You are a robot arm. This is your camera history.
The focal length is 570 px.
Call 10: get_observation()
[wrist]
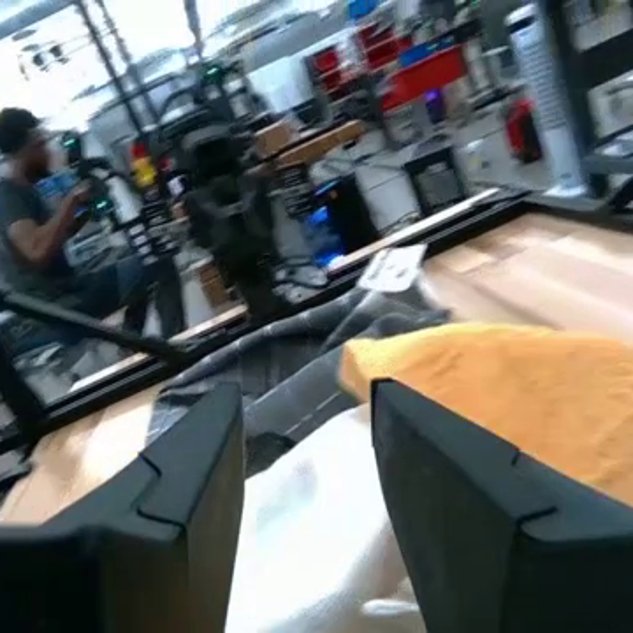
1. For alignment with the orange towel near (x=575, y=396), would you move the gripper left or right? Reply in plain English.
Right!
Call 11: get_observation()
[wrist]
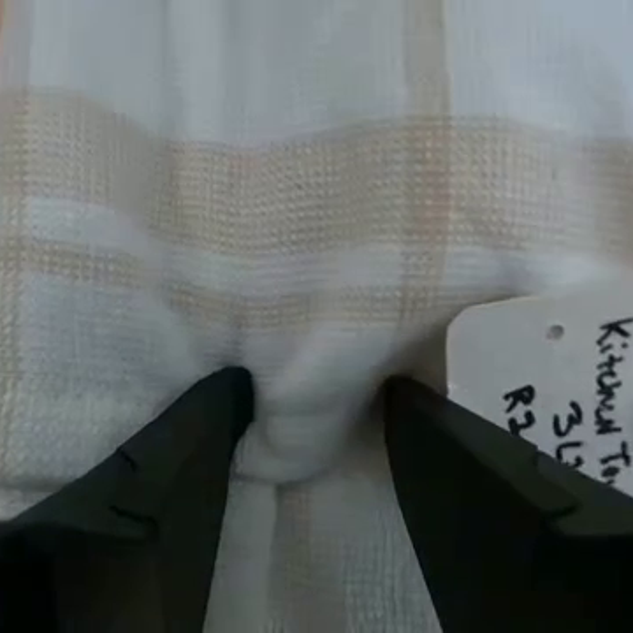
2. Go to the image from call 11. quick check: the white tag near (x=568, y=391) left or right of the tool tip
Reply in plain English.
Hmm, right.
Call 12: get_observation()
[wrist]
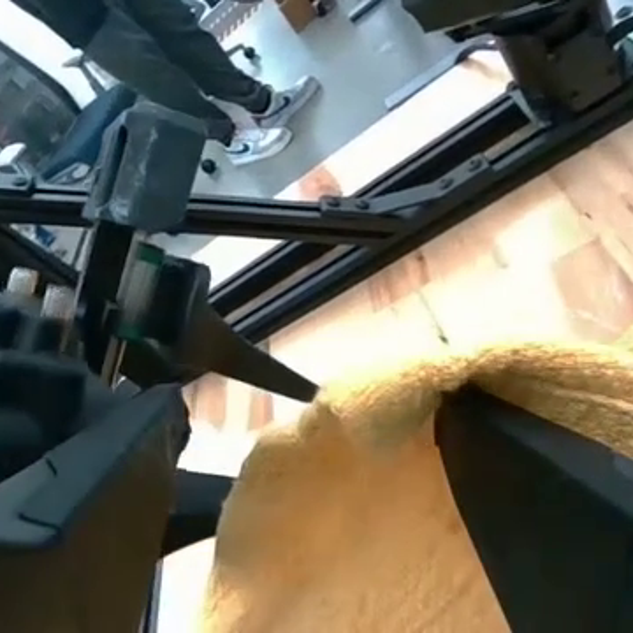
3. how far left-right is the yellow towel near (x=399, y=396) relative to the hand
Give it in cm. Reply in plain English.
Roughly 1.4 cm right for the yellow towel near (x=399, y=396).
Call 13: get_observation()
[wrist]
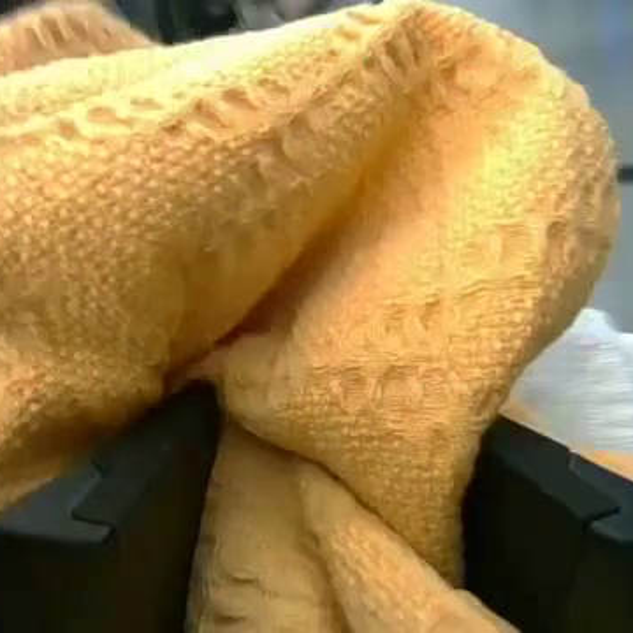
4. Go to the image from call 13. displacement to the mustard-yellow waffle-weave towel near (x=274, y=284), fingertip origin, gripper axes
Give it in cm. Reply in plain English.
It needs 0.7 cm left, 2.8 cm up and 0.6 cm back.
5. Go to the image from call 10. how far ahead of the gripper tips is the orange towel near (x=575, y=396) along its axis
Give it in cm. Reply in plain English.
Estimated 8.3 cm.
